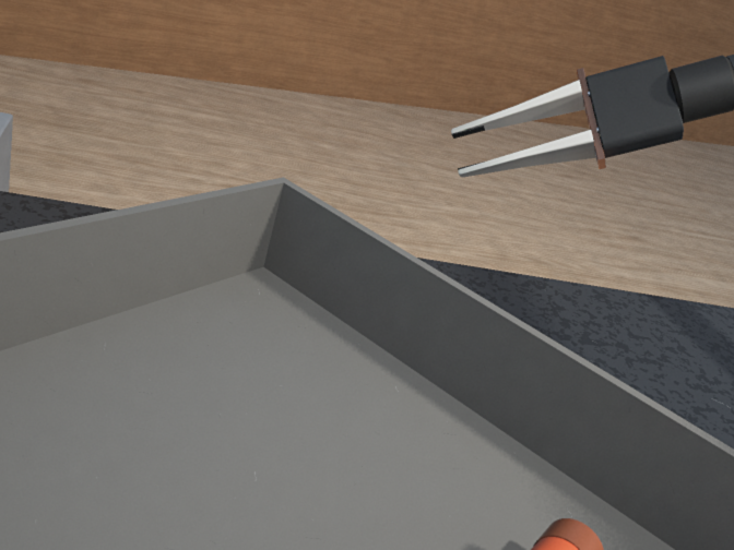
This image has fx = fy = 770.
From where this photo was taken, how far away is the surface at (563, 527)?
Answer: The surface at (563, 527) sits about 36.8 centimeters away.
Tell me which of the surface at (501, 458) and the surface at (345, 277) is more distant from the lens.
Answer: The surface at (345, 277) sits farther back.
Distance from camera: which is greater, the surface at (418, 275) or the surface at (428, 248)?
Answer: The surface at (428, 248) is deeper.
Find the distance between the surface at (563, 527) and the surface at (428, 248).
Answer: It comes to 202.2 centimeters.
Please report the distance between the lens and the surface at (92, 320).
Answer: The camera is 47.6 centimeters from the surface at (92, 320).
Give the depth of the surface at (248, 194) relative to the camera.
Answer: Maybe 53.3 centimeters.
